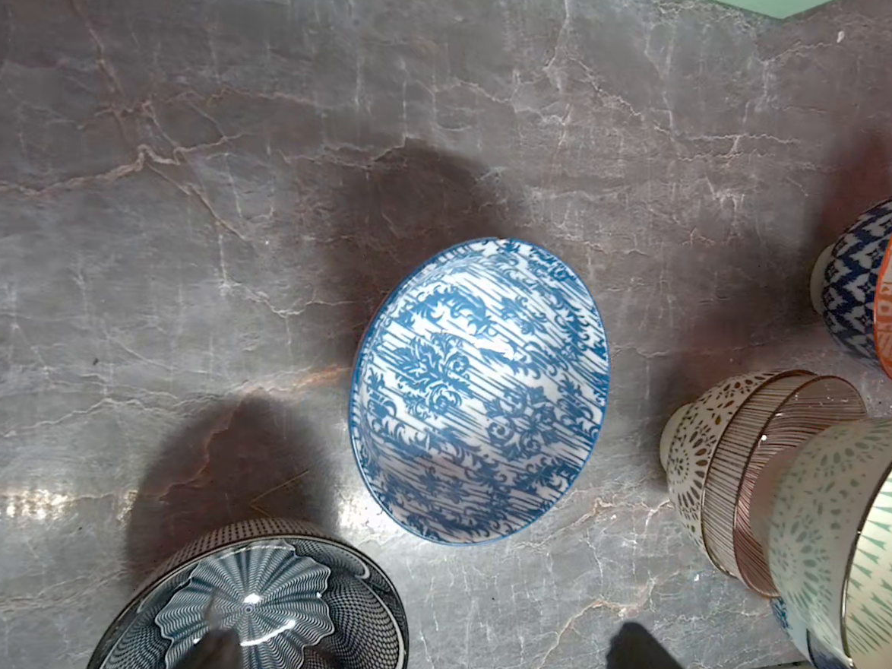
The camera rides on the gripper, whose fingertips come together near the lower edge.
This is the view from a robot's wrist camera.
* **forward distance from the fingertips along the gripper's axis to the blue-white bowl located at (482, 378):** 16 cm.
* **lateral move to align with the blue-white bowl located at (482, 378):** 3 cm right.
